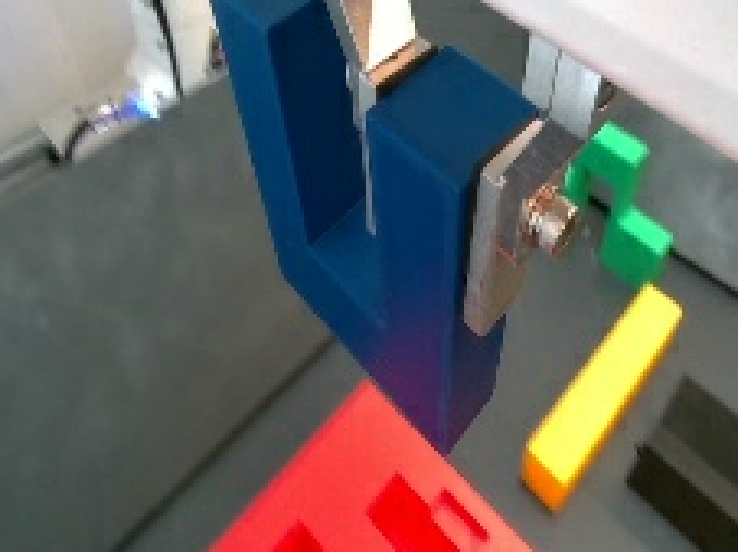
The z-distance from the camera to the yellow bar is 16.5 in.
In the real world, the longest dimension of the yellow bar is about 7.9 in.
